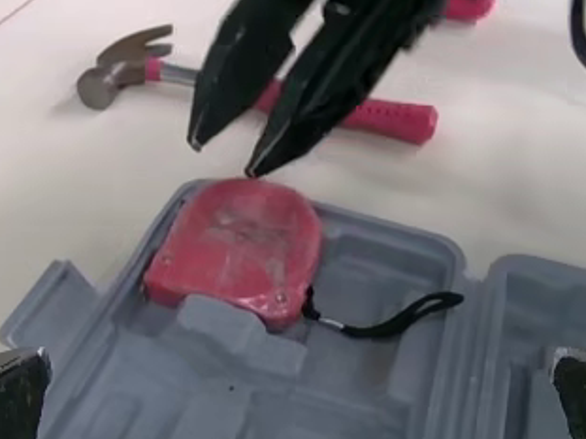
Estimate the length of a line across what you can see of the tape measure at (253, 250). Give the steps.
True span: about 5.9 cm
Opposite edges: (169, 232), (318, 265)
Apparent span = sqrt((318 - 169)^2 + (265 - 232)^2) = 153 px
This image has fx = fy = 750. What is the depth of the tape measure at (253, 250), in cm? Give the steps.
Depth = focal length * true span / apparent span = 750 * 5.9 / 153 = 28.9 cm
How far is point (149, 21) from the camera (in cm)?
44.6
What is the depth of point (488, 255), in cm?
31.5
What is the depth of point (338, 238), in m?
0.30
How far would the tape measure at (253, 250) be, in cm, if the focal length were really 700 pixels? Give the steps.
Depth = focal length * true span / apparent span = 700 * 5.9 / 153 = 27.0 cm
